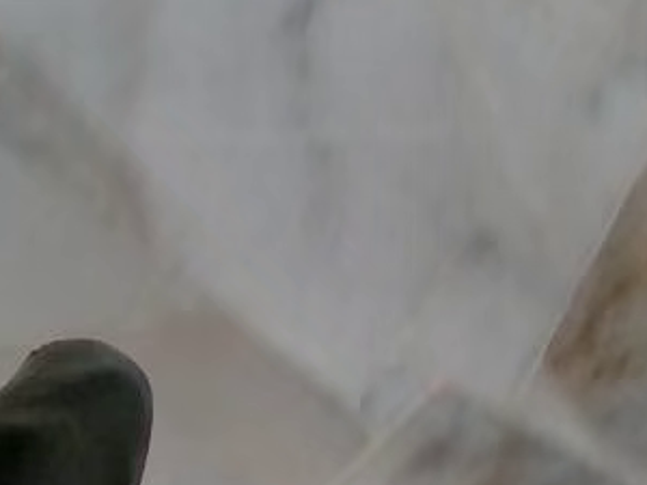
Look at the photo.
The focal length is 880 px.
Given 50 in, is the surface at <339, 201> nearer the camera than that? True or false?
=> true
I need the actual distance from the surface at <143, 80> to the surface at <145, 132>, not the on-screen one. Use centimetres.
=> Going straight from the surface at <143, 80> to the surface at <145, 132> covers 3.8 cm.
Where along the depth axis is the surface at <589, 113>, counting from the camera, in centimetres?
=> From where the picture was taken, the surface at <589, 113> is about 64.3 cm away.
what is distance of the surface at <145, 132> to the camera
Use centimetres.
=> Measured from the camera, the surface at <145, 132> is 66.3 cm away.
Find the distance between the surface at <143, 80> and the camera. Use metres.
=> From the lens, the surface at <143, 80> is about 0.669 m away.
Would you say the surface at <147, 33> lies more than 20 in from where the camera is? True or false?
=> true
